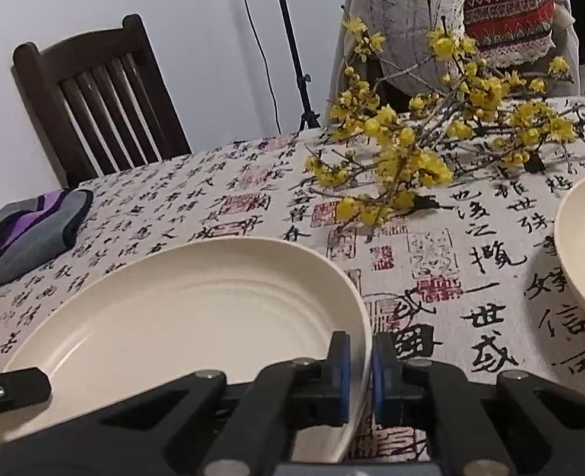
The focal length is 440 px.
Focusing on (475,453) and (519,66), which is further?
(519,66)

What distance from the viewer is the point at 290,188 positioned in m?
0.373

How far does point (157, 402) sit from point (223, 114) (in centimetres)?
150.0

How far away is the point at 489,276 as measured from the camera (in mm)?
213

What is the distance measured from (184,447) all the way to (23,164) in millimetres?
738

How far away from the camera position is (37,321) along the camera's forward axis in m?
0.296

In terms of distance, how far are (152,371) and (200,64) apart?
1.333 meters

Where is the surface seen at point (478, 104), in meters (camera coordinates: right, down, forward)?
(0.135, -0.099, 0.294)

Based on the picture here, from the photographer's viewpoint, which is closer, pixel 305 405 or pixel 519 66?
pixel 305 405

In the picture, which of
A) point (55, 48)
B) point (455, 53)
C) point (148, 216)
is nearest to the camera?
point (455, 53)

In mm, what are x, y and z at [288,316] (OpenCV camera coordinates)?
(-2, 36, 201)

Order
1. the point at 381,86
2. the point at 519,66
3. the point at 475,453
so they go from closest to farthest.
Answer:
the point at 475,453 < the point at 519,66 < the point at 381,86

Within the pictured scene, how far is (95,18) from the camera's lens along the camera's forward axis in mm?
832

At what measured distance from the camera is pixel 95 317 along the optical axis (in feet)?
0.754

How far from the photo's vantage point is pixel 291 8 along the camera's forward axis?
146.2cm

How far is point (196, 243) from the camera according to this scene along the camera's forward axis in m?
0.239

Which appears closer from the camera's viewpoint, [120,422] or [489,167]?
[120,422]

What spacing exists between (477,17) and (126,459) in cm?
96.7

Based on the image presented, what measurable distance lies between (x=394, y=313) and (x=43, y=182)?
2.281 ft

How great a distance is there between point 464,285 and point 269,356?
10.6 centimetres

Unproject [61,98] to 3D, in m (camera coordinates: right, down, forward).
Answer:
(-0.422, -0.244, 0.685)

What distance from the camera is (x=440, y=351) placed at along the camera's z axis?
18.2 cm

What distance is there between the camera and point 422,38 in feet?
2.413
